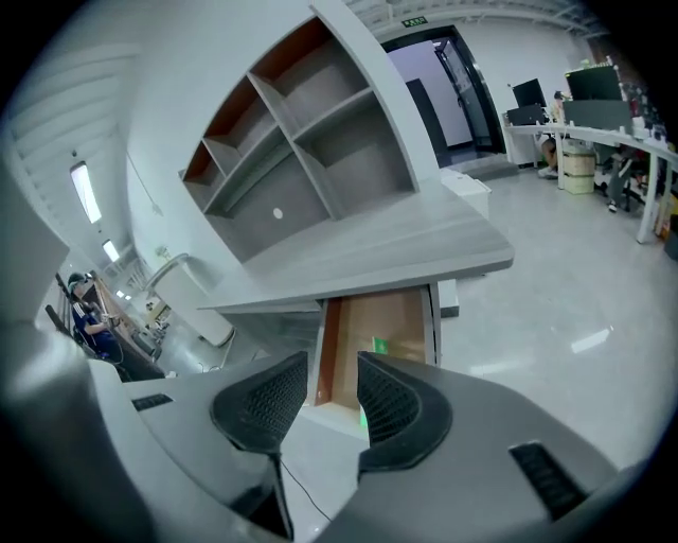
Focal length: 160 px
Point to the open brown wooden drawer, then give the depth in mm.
(390, 311), 286 mm
